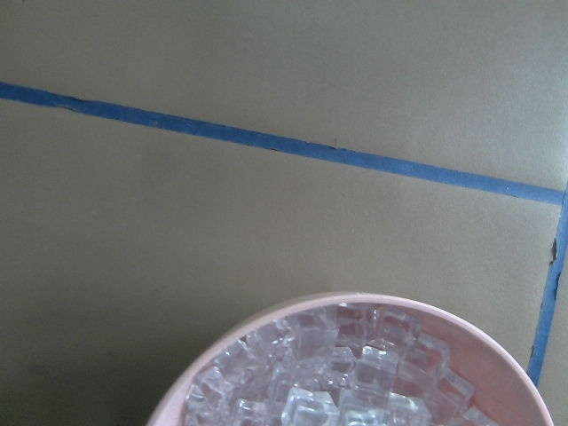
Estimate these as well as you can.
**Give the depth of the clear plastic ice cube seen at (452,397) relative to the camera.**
23.5 centimeters

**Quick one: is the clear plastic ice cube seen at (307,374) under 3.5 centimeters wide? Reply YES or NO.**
YES

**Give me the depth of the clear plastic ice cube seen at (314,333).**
22.6 centimeters

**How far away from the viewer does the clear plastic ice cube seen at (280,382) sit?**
22.9 centimeters

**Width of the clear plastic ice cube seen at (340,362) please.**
1.5 centimeters

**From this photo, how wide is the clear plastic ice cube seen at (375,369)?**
2.4 centimeters

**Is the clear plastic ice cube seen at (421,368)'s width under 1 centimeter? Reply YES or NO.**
NO

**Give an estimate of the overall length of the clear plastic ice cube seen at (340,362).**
2.3 centimeters

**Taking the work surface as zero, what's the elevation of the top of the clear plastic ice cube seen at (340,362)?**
5.3 centimeters

